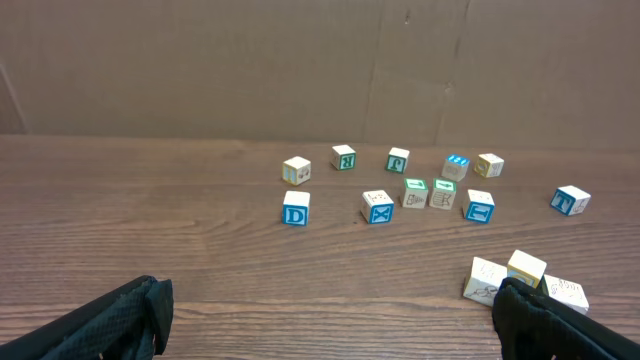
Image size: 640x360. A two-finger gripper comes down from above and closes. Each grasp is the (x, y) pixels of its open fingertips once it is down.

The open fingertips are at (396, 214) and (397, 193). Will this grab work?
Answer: No

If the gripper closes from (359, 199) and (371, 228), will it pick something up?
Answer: Yes

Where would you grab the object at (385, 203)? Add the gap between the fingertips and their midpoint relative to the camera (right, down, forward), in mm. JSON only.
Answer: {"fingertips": [[348, 217], [400, 208]], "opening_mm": 75, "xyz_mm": [69, 41, 416]}

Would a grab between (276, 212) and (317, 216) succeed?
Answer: Yes

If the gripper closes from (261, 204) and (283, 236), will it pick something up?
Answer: No

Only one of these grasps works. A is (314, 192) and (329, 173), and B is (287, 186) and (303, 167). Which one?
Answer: B

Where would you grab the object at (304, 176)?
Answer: [[281, 172], [313, 180]]

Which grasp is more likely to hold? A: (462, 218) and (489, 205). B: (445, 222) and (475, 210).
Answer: A

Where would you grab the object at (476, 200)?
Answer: [[461, 197], [493, 227]]

